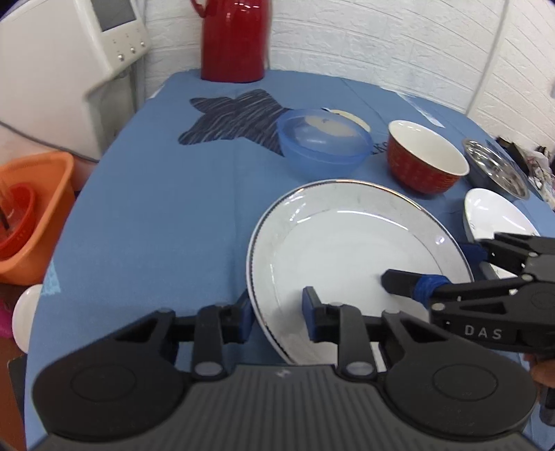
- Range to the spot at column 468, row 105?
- 62.5 cm
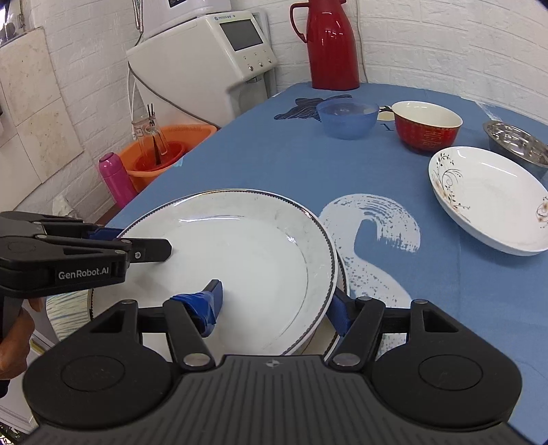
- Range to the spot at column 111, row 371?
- 4.5 cm
